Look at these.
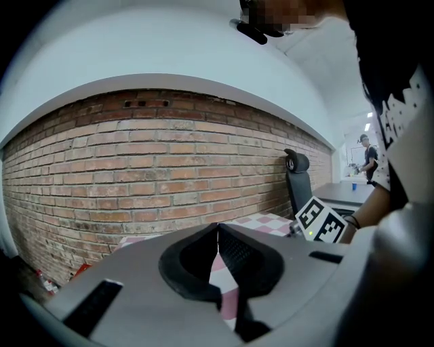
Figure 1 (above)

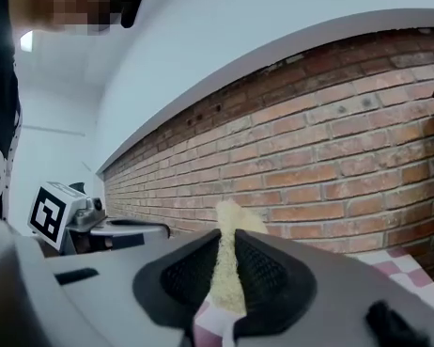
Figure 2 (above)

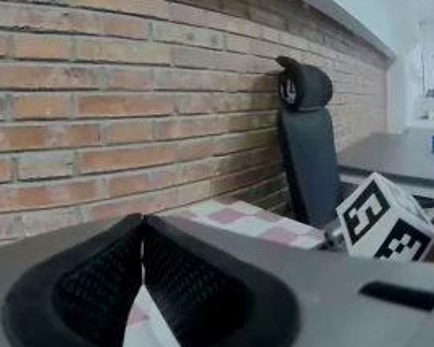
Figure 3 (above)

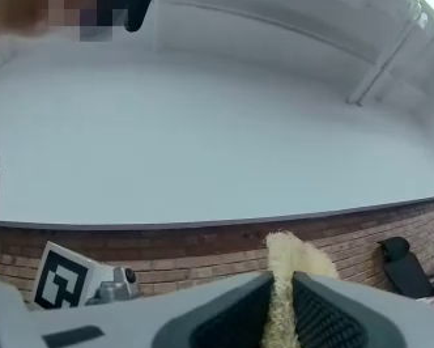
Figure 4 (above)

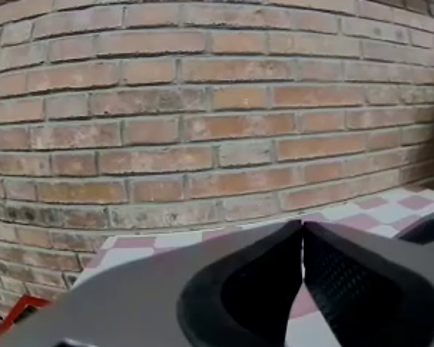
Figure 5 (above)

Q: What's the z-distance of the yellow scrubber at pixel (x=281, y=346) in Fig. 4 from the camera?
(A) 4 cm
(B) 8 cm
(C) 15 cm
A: (B) 8 cm
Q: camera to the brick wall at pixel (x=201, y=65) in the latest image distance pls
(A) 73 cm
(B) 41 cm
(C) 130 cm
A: (B) 41 cm
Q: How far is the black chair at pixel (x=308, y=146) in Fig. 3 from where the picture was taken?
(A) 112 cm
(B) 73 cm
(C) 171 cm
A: (B) 73 cm
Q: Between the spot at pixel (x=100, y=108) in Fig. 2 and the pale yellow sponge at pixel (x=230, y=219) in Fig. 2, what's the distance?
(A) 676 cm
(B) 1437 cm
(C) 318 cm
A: (C) 318 cm
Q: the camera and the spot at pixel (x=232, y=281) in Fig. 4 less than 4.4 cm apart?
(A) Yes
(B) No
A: (B) No
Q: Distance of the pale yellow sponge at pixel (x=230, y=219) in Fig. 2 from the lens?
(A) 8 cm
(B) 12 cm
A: (B) 12 cm
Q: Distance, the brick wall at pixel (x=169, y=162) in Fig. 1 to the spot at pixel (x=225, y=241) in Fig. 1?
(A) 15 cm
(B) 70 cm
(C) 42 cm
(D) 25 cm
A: (C) 42 cm
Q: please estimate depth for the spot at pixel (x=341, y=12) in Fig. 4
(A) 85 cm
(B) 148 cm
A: (B) 148 cm
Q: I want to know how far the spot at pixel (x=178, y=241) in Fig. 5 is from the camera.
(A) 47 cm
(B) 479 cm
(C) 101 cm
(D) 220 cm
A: (A) 47 cm
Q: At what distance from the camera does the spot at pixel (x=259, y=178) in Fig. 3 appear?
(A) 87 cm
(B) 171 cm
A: (A) 87 cm
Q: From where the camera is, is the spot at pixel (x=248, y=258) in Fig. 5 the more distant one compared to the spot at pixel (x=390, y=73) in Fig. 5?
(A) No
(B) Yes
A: (A) No
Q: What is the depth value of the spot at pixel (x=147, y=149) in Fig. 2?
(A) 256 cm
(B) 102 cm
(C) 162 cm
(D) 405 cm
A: (B) 102 cm
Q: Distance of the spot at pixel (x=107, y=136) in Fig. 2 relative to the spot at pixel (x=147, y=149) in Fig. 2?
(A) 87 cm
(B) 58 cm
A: (A) 87 cm
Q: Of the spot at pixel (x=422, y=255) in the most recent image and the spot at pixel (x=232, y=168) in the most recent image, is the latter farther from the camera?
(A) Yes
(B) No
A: (A) Yes
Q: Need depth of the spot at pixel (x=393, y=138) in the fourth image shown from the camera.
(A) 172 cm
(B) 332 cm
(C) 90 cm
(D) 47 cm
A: (A) 172 cm
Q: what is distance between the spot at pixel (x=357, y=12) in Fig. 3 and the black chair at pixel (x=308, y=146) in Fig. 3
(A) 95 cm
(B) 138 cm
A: (A) 95 cm
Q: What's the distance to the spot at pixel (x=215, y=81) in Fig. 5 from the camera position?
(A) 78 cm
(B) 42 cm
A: (B) 42 cm
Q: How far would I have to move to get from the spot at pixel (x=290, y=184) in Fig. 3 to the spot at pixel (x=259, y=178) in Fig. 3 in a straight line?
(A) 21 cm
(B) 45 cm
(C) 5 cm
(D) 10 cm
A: (A) 21 cm
